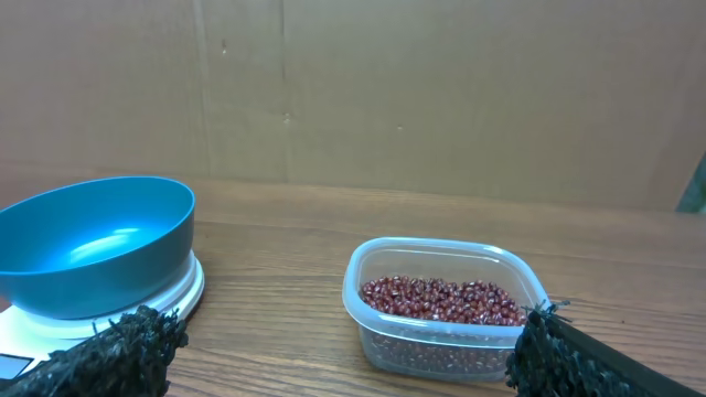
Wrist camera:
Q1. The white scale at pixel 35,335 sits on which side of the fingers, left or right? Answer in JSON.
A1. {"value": "left"}

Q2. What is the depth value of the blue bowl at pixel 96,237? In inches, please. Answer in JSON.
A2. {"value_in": 14.8}

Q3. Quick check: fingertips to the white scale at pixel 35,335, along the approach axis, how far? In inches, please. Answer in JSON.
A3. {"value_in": 5.5}

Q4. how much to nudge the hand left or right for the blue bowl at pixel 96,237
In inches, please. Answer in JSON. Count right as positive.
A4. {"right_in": -10.6}

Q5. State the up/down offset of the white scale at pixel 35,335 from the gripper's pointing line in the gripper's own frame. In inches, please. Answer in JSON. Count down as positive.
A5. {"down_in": 5.9}

